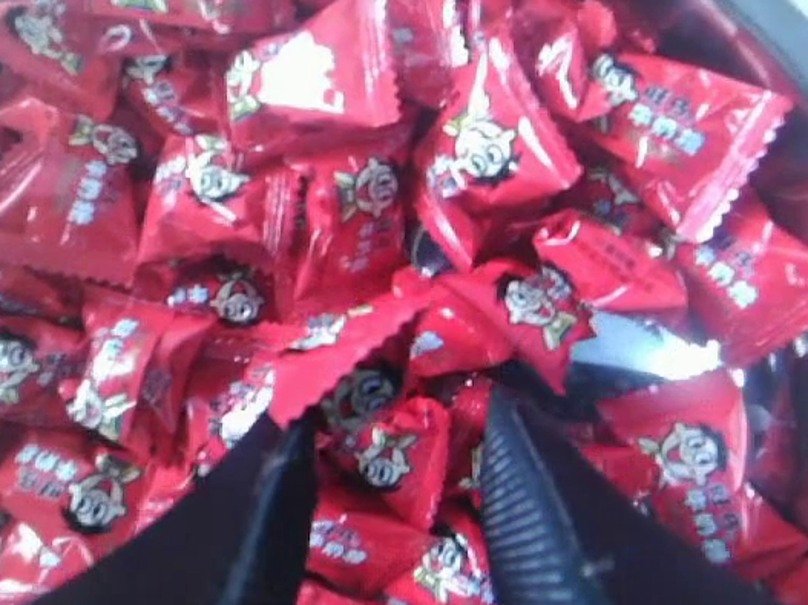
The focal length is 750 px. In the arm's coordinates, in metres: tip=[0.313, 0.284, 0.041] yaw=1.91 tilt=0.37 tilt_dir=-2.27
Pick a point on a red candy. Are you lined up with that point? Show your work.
Red candy: pixel (762, 287)
Going straight down, the gripper lands at: (436, 385)
Gap right in the picture ≈ 0.063 m
Gap up in the picture ≈ 0.025 m
Picture right, in the arm's axes = (cos(yaw), sin(yaw)) = (cos(1.91), sin(1.91)) = (-0.333, 0.943)
Picture up, in the arm's axes = (-sin(yaw), cos(yaw)) = (-0.943, -0.333)
Move = gap right × picture right + gap up × picture up = 0.063 × (-0.333, 0.943) + 0.025 × (-0.943, -0.333) = (-0.045, 0.051) m
New position = tip + move = (0.313, 0.284) + (-0.045, 0.051) = (0.268, 0.335) m
Length of the move = √((-0.045)² + 0.051²) = 0.068 m
Lined up (within 0.02 m)? 0.068 ≥ 0.02, so no
